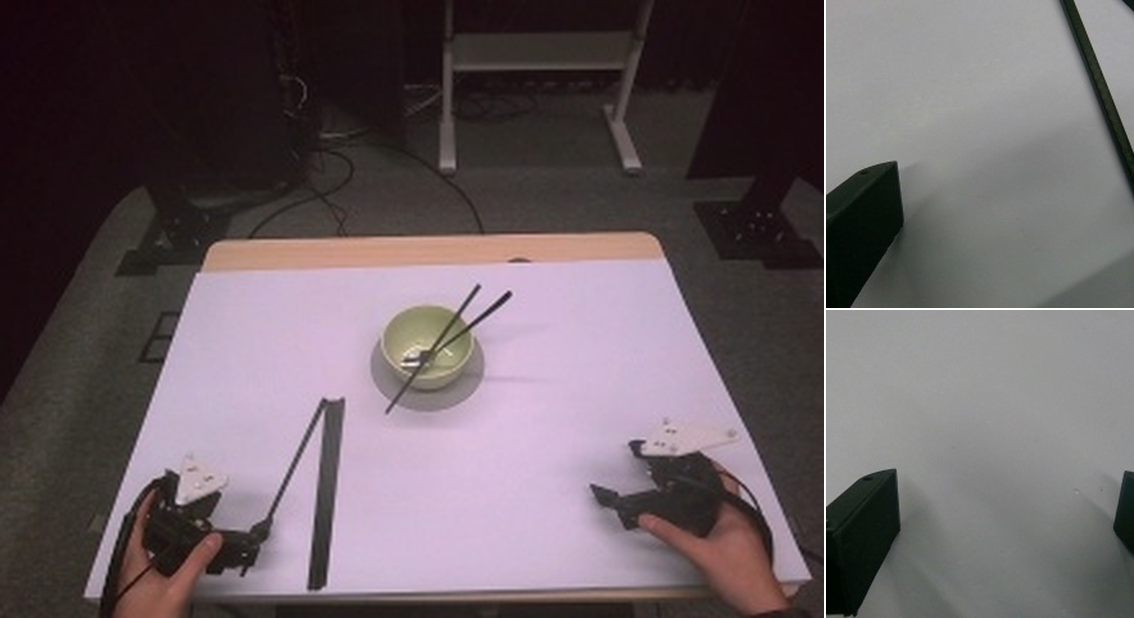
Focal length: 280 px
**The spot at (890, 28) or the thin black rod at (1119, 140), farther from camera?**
the spot at (890, 28)

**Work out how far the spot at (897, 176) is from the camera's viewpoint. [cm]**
8.9cm

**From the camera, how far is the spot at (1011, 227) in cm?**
10.1cm

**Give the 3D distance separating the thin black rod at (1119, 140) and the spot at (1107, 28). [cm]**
5.9cm

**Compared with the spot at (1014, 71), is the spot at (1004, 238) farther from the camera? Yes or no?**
no

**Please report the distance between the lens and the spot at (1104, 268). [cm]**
9.3cm

